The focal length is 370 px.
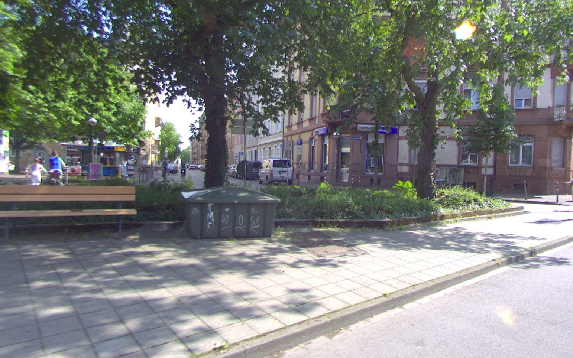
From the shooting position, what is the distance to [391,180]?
26.2m

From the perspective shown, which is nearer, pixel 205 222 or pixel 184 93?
pixel 205 222

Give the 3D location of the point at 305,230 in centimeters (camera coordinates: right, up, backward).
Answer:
(40, -103, -763)

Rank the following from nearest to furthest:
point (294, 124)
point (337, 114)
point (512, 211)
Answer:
1. point (512, 211)
2. point (337, 114)
3. point (294, 124)

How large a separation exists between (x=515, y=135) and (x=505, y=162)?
4.56 meters

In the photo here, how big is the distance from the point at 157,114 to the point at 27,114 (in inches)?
2406

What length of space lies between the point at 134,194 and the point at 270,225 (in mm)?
2856

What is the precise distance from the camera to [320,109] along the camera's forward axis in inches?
1170

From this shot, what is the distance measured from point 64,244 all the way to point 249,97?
5.40m

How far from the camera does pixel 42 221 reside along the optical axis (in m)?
6.60

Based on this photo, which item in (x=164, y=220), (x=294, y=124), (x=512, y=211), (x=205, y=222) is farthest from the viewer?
(x=294, y=124)

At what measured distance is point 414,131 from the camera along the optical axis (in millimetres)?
11851

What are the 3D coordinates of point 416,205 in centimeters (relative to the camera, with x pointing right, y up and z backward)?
(343, -68, -969)

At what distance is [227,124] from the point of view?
37.3 feet

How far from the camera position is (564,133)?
2371cm

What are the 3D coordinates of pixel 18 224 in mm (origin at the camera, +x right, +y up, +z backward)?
(-4563, -751, -6412)

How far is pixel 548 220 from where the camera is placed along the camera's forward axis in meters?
11.8

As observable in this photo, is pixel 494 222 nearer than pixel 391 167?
Yes

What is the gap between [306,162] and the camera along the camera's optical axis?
33494mm

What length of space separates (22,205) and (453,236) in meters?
8.40

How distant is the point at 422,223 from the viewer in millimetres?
9082

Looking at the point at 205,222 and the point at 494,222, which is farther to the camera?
the point at 494,222

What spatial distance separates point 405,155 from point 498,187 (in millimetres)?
6452
